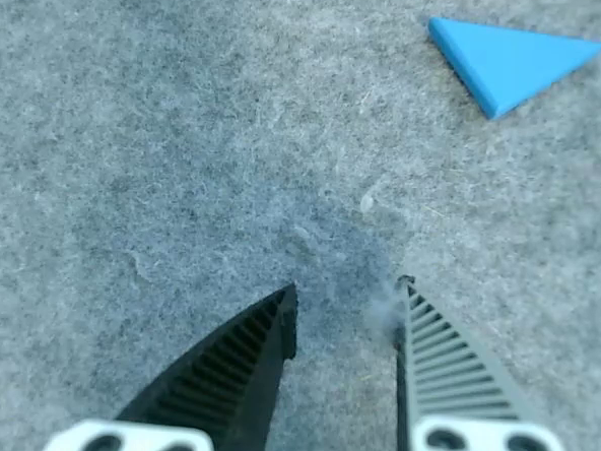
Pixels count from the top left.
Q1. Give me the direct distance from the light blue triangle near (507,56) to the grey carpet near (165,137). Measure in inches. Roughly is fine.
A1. Close to 4 in.

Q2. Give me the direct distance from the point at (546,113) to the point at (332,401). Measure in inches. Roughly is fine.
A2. Close to 4 in.

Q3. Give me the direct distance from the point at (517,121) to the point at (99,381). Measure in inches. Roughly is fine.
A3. Close to 6 in.

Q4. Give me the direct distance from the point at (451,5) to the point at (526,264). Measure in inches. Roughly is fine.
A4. Close to 3 in.

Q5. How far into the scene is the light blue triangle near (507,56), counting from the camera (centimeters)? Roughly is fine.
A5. Roughly 13 cm from the viewpoint.

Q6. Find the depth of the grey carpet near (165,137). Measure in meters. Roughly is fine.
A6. Roughly 0.15 m.

